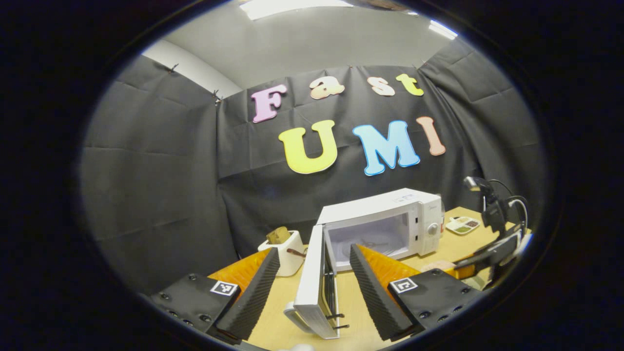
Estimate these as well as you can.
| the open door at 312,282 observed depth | 0.167 meters |
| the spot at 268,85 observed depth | 1.052 meters |
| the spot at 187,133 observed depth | 0.715 meters |
